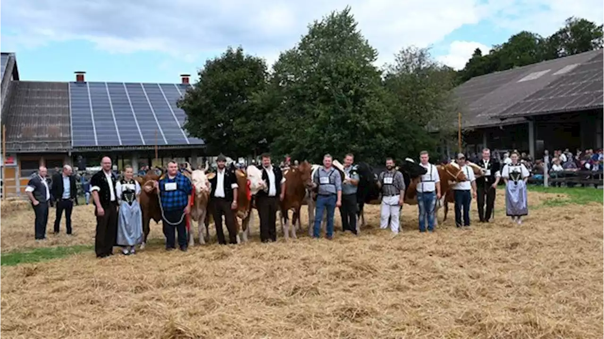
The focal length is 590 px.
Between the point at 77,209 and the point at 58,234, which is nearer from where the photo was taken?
the point at 58,234

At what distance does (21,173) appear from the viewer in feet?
110

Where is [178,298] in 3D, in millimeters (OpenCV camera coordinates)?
(-1314, 1365, 6293)

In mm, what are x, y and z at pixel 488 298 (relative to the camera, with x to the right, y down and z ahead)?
(1881, 1296, 5977)

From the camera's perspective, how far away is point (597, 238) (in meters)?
9.41

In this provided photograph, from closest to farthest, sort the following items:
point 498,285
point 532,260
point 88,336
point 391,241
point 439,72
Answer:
point 88,336
point 498,285
point 532,260
point 391,241
point 439,72

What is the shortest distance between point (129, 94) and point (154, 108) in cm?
304

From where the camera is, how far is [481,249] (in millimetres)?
8758

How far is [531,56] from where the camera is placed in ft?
197

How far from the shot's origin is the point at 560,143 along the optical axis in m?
28.1

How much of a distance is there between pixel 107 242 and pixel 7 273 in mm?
1616

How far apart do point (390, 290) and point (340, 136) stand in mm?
19471

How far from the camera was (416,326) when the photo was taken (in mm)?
5133

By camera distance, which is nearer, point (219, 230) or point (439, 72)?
point (219, 230)

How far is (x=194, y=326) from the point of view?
16.9 feet

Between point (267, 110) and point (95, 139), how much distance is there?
11393mm

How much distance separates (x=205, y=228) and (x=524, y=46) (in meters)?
57.8

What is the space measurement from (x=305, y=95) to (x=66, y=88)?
74.2 ft

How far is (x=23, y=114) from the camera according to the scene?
123ft

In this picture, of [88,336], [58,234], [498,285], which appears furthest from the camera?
[58,234]

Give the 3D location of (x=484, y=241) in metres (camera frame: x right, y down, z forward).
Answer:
(2.87, 1.14, 9.31)

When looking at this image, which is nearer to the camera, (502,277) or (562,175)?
(502,277)

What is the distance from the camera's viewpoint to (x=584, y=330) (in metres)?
4.89
